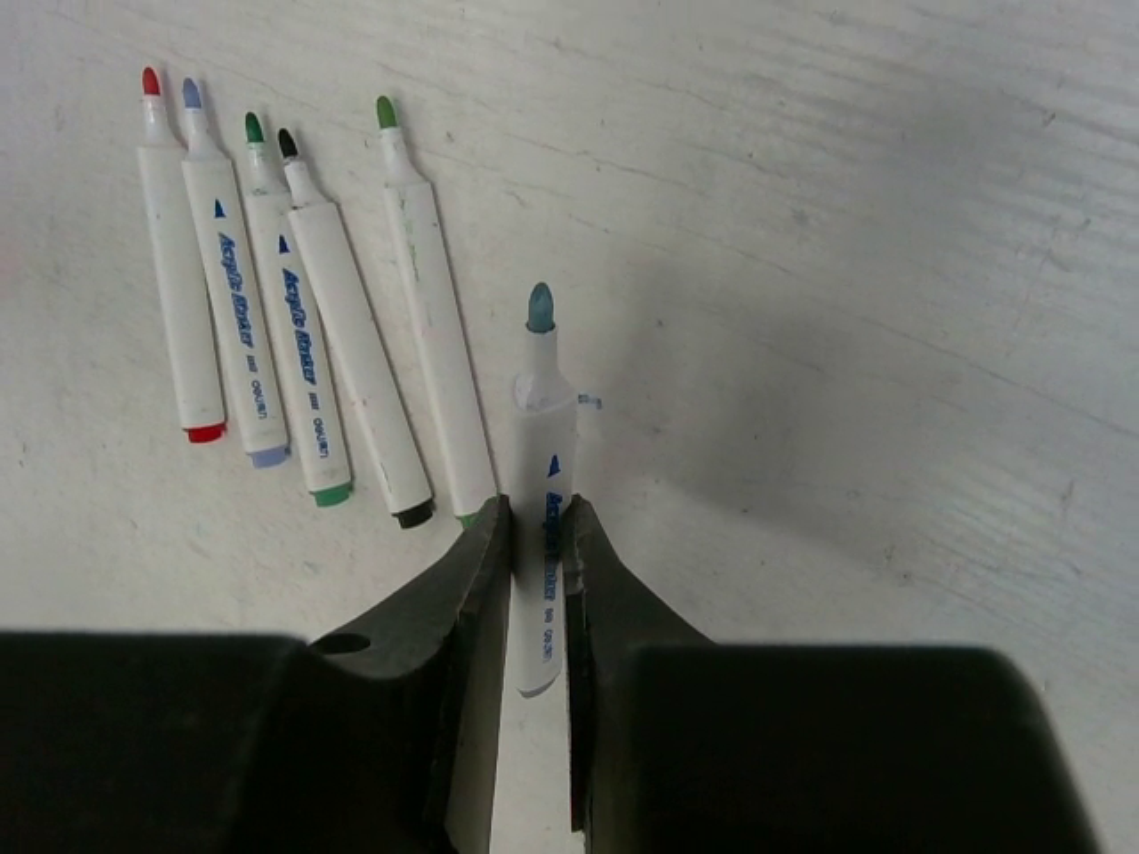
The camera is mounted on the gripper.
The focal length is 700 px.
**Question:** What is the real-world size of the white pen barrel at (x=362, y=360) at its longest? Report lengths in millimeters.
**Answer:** 86 mm

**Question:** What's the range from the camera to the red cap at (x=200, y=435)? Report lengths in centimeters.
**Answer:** 23.0 cm

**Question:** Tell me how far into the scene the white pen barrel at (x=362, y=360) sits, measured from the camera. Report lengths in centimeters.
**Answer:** 19.0 cm

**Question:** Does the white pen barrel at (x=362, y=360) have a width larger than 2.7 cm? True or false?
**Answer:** false

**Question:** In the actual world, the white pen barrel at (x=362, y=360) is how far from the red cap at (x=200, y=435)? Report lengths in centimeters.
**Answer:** 8.0 cm

